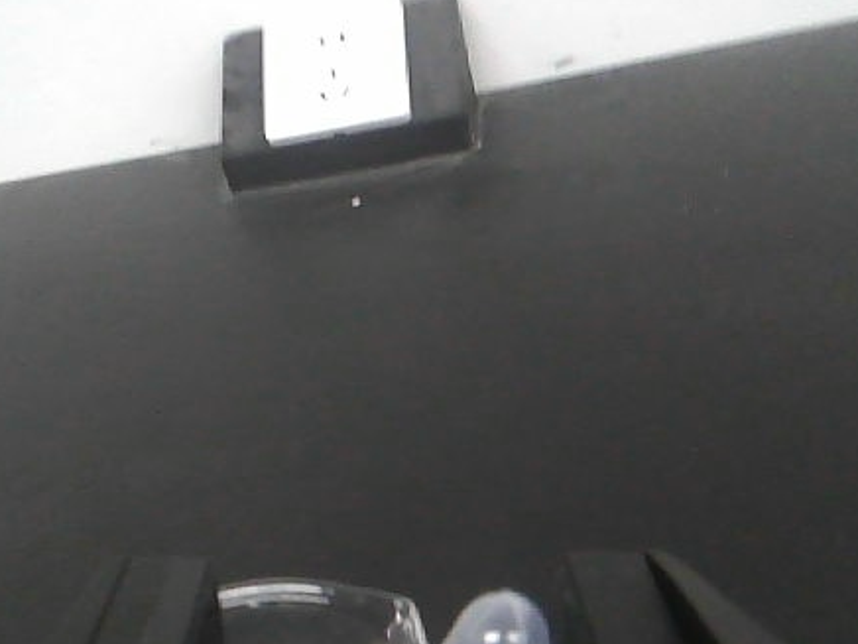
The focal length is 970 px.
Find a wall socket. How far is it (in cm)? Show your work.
Position in the image: (333, 67)
Edges: (265, 80), (405, 60)
Size in pixels = √((405 − 265)² + (80 − 60)²) = 141 px
True size ≈ 8.3 cm
Depth = focal length × true size ÷ size in pixels = 970 × 8.3 ÷ 141 = 57.1 cm
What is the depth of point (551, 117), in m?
0.551
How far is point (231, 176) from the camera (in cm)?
56.7
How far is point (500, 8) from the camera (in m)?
0.579
